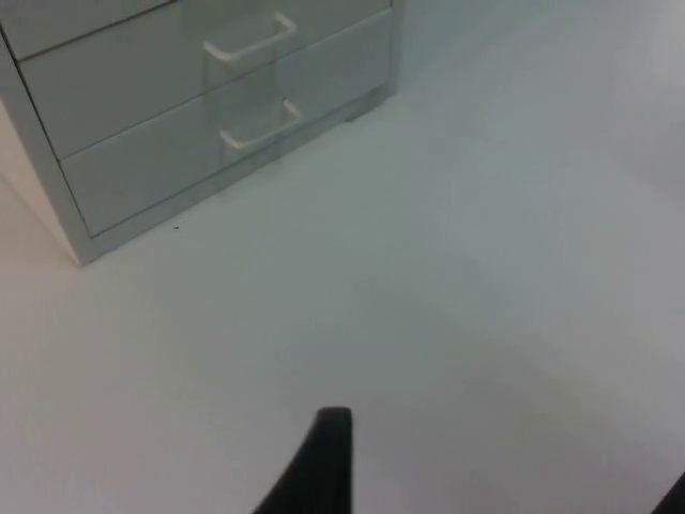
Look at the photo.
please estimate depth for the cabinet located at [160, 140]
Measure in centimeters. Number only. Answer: 48.8
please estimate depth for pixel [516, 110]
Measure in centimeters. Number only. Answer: 64.0
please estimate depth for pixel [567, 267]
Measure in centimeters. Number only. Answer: 51.3
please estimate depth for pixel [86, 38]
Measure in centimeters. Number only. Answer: 40.3
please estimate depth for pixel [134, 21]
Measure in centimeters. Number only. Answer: 41.9
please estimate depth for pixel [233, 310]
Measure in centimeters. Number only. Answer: 48.3
